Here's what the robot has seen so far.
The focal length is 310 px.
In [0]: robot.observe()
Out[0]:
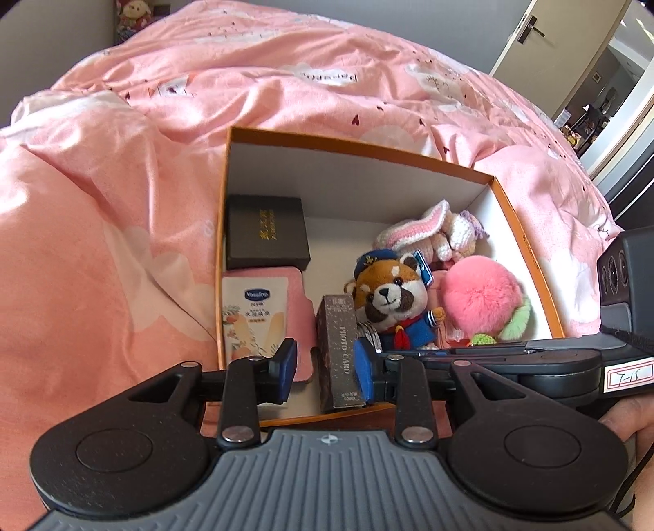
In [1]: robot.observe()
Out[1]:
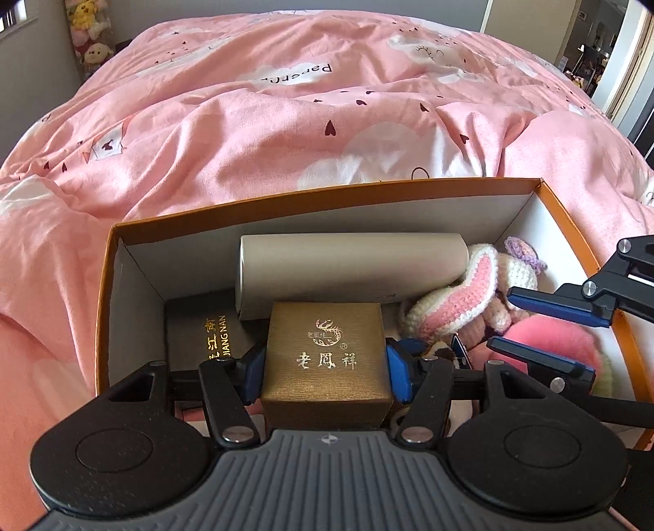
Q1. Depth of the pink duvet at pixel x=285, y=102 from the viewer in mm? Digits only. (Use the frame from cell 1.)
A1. 256

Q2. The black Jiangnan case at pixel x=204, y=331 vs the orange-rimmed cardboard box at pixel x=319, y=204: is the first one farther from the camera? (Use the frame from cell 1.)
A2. yep

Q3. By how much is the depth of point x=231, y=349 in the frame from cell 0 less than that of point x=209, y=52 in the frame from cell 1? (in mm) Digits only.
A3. 199

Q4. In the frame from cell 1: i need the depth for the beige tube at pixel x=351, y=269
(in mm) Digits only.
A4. 172

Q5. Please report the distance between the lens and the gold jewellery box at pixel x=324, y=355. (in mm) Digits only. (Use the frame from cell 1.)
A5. 131

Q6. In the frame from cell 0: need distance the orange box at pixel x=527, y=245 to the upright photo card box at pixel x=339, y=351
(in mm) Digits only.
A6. 229

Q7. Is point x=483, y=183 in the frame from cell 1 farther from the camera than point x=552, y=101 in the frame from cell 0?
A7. nope

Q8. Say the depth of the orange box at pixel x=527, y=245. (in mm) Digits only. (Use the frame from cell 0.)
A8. 274

